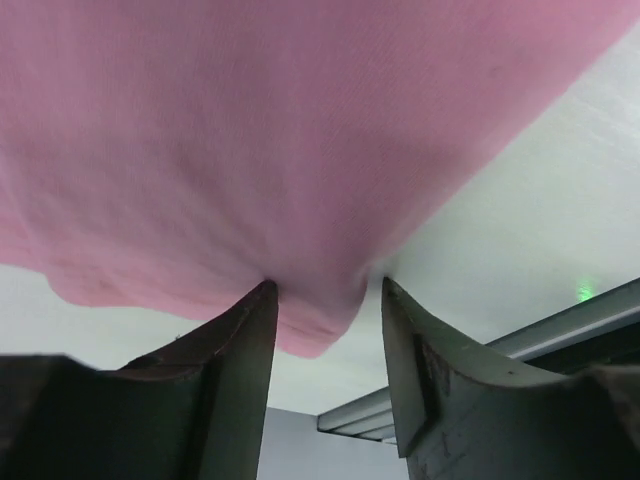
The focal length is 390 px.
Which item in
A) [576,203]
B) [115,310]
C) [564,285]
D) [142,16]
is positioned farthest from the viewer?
[115,310]

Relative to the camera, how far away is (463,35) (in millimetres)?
70

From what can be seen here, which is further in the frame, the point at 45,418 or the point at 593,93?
the point at 593,93

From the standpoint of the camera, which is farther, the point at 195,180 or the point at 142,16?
the point at 195,180

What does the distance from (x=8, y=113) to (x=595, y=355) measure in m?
0.224

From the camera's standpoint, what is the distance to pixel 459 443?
62mm

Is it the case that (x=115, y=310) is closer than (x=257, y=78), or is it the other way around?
(x=257, y=78)

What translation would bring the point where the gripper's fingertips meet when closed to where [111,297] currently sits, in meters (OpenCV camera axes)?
(-0.095, 0.006, 0.022)

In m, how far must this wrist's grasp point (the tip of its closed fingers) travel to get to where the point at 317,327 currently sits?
0.032

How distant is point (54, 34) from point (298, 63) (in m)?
0.048

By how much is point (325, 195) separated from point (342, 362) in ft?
0.482

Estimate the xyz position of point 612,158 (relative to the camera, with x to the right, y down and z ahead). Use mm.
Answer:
(68, -19, 91)

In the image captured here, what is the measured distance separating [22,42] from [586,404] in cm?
10.9

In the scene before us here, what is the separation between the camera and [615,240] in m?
0.116

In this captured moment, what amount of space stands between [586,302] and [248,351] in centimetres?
13.1

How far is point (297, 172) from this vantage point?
0.102m

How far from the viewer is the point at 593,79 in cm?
7.6

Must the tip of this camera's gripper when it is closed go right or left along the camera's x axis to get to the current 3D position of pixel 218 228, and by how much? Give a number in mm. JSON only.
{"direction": "left", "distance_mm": 35}

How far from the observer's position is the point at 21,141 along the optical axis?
3.98 inches

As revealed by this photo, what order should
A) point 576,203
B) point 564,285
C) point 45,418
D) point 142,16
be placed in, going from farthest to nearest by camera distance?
point 564,285
point 576,203
point 142,16
point 45,418

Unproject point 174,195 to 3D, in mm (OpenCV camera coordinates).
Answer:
(-44, -13, 114)

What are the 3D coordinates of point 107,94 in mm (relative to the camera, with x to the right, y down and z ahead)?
(-49, -33, 87)

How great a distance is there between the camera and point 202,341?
0.087 meters

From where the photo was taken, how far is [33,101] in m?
0.090

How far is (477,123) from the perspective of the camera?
8.5cm

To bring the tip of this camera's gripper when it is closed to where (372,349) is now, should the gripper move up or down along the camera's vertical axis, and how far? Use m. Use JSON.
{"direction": "down", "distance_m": 0.038}
